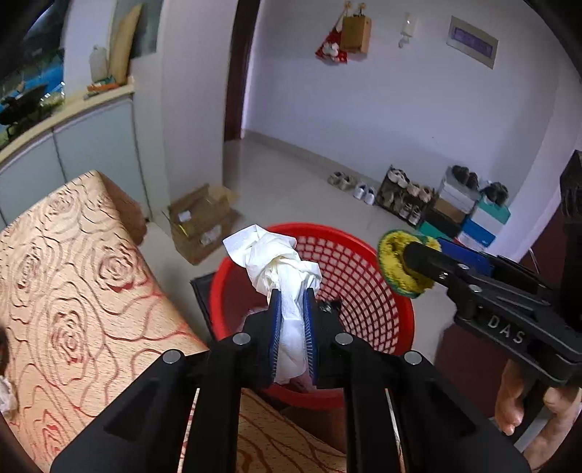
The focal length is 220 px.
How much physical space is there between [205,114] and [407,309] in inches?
36.82

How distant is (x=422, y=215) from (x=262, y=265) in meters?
1.641

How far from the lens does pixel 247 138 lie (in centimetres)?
217.8

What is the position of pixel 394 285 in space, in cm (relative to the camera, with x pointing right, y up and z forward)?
(7.3, -3.1, 14.4)

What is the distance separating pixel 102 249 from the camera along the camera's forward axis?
18.2 cm

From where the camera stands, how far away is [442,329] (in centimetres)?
93.7

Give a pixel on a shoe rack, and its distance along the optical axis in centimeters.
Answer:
(403, 198), 146.2 centimeters

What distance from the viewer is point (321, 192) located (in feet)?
5.280

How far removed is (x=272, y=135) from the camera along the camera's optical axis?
80.64 inches

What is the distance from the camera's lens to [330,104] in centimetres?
157.5

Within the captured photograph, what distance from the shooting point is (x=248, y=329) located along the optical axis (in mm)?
84

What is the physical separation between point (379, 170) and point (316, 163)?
57.4cm

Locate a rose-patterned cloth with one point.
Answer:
(72, 277)

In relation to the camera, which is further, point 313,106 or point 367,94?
point 313,106

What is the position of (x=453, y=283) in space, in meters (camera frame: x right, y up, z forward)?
(0.084, -0.022, 0.093)

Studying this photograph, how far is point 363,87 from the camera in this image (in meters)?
1.343

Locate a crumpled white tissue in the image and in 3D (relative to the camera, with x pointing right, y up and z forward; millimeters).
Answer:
(276, 258), at (-8, -10, 129)

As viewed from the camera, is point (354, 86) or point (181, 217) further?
point (354, 86)

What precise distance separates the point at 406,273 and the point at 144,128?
1002mm

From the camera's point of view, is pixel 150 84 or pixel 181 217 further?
pixel 181 217
